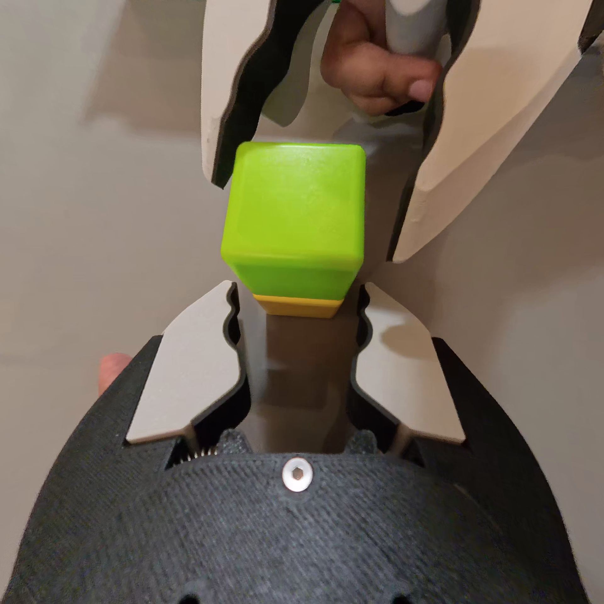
Who is nearer to the camera, the point at x=587, y=188 or the point at x=47, y=450?
That's the point at x=47, y=450.
How much farther from the camera is the point at x=195, y=295 than the point at x=170, y=467?
Estimated 10.2 centimetres.
Estimate how far from the lens the point at x=446, y=417 is.
6.4 centimetres or so.
the depth at the point at x=433, y=206?
It's about 6.6 centimetres away.
From where this photo was taken, how far away is the point at x=487, y=194?
16.6 centimetres.
